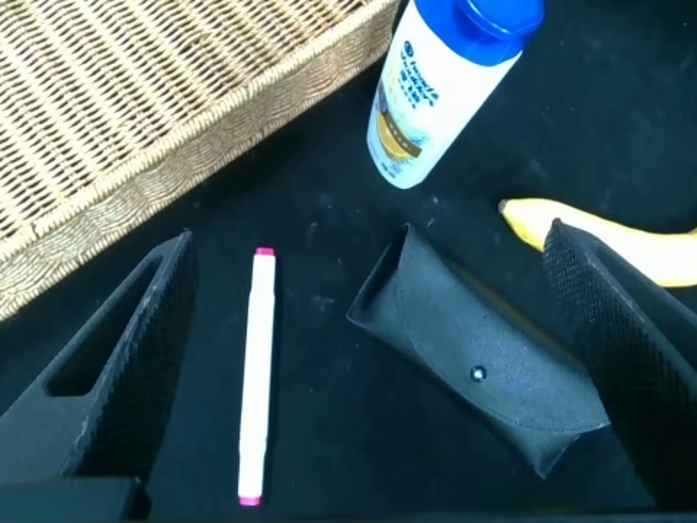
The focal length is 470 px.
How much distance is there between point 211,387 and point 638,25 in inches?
16.83

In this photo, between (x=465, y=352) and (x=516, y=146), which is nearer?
(x=465, y=352)

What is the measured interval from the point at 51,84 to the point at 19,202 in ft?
0.272

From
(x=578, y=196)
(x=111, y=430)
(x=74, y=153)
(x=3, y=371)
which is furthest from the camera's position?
(x=578, y=196)

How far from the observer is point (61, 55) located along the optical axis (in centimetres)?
30.8

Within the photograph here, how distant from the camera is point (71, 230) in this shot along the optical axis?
249 millimetres

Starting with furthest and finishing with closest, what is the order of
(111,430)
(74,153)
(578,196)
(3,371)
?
1. (578,196)
2. (74,153)
3. (3,371)
4. (111,430)

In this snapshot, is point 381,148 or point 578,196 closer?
point 381,148

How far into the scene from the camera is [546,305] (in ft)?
1.062

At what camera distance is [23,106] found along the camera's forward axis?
0.297m

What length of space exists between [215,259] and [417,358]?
143 millimetres

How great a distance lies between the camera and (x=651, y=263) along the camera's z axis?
307 millimetres

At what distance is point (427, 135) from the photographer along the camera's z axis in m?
0.252

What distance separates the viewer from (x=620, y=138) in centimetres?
35.8

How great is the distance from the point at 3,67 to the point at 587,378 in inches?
16.59

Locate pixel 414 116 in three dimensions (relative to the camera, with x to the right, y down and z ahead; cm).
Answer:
(3.4, -7.5, 24.3)

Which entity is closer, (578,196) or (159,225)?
(159,225)

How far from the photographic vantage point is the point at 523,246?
0.330 m

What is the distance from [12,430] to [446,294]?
0.240 meters

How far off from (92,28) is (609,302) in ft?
1.180

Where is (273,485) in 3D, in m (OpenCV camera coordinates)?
(-0.045, 0.136, 0.281)

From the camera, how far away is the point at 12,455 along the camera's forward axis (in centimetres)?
6.1

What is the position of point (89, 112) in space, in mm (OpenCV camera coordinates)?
(-172, -99, 303)
